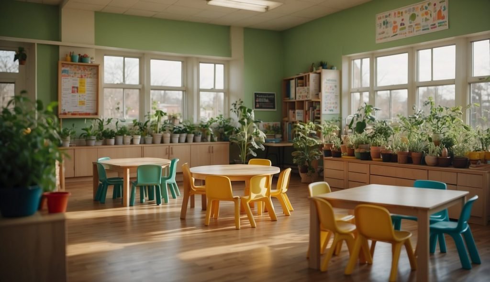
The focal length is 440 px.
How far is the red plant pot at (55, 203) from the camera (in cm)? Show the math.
Edge pixels: (44, 195), (69, 195)
Real span: about 16.0 cm
Apparent span = 69 - 44 = 25 px
Distance = focal length * real span / apparent span = 440 * 16.0 / 25 = 281.6 cm
